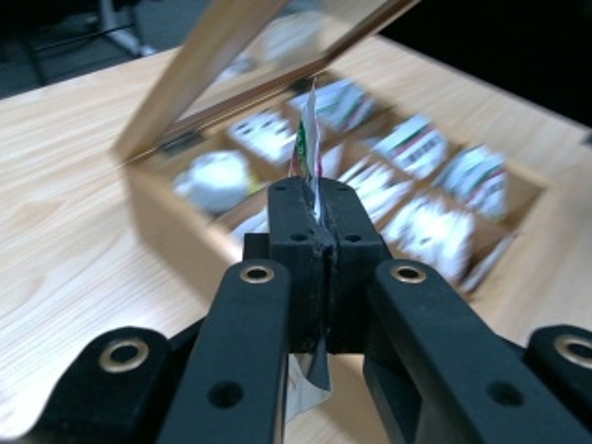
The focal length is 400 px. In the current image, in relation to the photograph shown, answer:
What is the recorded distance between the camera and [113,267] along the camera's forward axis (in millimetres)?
290

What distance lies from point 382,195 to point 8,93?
173.3 cm

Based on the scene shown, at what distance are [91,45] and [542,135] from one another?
1922 mm

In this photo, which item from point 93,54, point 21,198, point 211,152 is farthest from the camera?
point 93,54

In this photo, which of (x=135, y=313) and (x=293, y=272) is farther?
(x=135, y=313)

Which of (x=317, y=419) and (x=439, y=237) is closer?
(x=317, y=419)

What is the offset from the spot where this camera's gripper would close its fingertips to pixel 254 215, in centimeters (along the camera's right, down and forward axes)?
(-3.2, -0.6, 14.2)

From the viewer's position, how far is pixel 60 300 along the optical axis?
266 mm

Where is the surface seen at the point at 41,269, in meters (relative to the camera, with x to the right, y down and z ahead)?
(-0.183, 0.034, 0.280)

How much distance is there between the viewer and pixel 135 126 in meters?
0.229

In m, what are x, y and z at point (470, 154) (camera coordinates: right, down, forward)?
(0.136, -0.053, 0.318)

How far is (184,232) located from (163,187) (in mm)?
32

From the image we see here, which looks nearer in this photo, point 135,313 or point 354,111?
point 135,313

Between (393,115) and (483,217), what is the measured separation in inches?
5.16

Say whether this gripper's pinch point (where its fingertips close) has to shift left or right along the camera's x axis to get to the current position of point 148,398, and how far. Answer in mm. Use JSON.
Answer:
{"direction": "left", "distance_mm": 24}

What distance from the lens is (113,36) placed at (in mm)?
1807

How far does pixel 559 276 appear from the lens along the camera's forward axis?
348 mm

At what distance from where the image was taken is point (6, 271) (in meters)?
0.275

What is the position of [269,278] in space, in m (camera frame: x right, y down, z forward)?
(-0.005, 0.011, 0.076)

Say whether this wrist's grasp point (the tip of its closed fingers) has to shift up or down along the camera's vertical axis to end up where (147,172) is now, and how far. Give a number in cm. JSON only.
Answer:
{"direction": "up", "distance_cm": 3.4}

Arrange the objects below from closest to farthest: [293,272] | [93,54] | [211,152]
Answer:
[293,272] → [211,152] → [93,54]

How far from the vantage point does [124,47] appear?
178.4cm

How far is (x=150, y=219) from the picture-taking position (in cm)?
27.4

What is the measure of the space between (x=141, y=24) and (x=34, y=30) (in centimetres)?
47.7

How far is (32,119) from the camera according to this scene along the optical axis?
394mm

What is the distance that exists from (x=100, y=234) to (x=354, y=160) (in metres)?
0.206

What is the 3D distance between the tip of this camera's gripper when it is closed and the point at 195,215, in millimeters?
143
